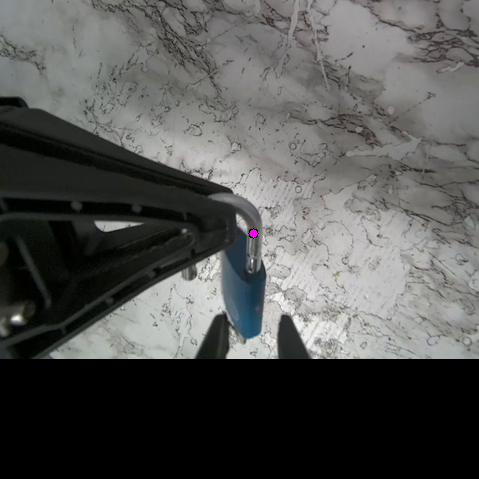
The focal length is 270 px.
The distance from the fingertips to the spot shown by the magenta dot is 3 centimeters.
